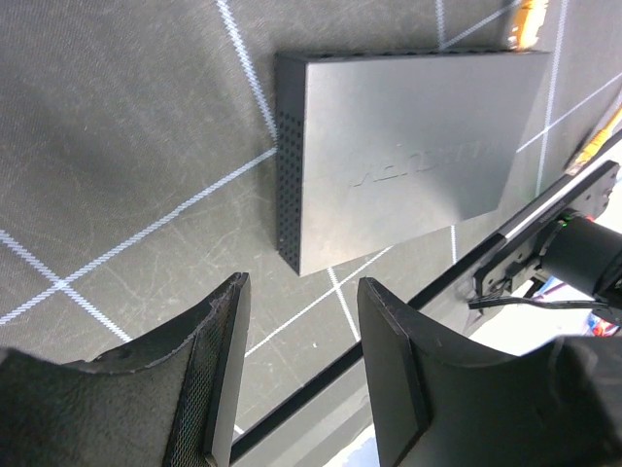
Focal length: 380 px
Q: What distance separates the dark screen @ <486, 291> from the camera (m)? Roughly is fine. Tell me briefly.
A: I can't see the dark screen here.
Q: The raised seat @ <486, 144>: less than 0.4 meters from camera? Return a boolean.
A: I can't see the raised seat here.
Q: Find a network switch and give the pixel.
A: <408, 157>
